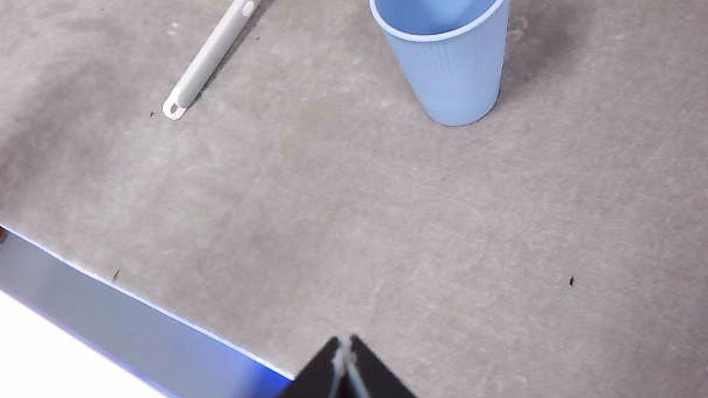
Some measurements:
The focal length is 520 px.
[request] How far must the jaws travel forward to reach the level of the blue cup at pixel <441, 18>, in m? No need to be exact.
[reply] 0.28 meters
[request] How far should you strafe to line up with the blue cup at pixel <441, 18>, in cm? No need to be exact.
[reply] Right by 7 centimeters
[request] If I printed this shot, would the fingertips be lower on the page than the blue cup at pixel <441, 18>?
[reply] Yes
